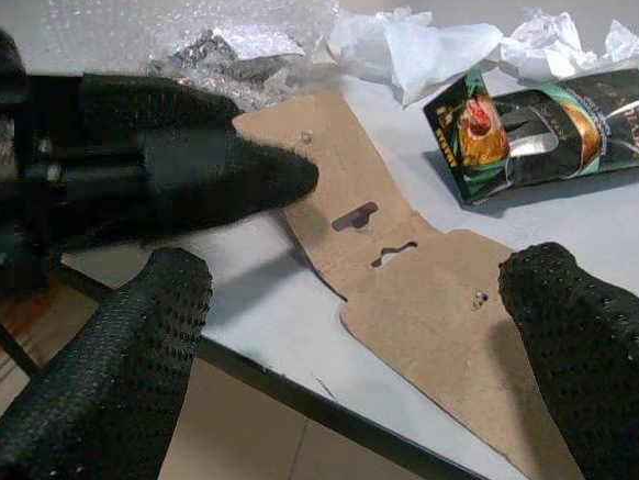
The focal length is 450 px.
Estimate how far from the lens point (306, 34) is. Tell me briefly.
Its depth is about 10.0 inches.
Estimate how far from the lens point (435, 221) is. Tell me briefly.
Its depth is about 6.7 inches.
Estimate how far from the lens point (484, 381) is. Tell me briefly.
Its depth is about 4.4 inches.
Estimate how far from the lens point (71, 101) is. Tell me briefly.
Its depth is about 4.7 inches.
